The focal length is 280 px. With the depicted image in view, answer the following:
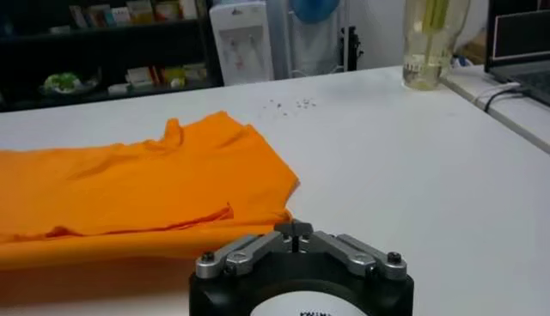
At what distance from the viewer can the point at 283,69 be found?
6.518 feet

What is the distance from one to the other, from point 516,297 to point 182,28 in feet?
6.68

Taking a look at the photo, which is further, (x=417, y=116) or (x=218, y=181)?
(x=417, y=116)

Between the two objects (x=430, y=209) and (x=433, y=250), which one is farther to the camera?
(x=430, y=209)

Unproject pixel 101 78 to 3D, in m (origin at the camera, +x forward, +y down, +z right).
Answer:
(1.928, -0.557, -1.219)

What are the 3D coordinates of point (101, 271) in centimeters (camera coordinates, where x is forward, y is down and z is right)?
(27.9, 11.3, -17.7)

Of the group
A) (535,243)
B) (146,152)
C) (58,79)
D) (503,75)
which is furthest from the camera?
(58,79)

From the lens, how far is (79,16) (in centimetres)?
172.8

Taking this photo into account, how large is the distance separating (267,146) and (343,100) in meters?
0.21

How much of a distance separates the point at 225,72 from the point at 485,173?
4.954 feet

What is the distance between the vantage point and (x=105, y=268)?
282 millimetres

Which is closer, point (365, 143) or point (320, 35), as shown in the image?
point (365, 143)

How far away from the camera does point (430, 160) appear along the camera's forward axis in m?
0.37

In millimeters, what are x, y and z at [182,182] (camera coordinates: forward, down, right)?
(388, 32, -132)

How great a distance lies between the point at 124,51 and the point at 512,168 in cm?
216.9

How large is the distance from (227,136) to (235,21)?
122.1 centimetres

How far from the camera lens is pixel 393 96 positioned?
1.783 feet

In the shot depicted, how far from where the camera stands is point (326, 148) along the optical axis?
421 millimetres

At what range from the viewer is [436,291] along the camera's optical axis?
0.752ft

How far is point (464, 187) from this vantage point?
323 mm

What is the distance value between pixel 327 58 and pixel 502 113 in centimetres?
165.1

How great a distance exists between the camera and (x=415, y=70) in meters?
0.54

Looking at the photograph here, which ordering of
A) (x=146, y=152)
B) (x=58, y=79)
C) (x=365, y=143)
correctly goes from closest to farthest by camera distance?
(x=365, y=143) → (x=146, y=152) → (x=58, y=79)
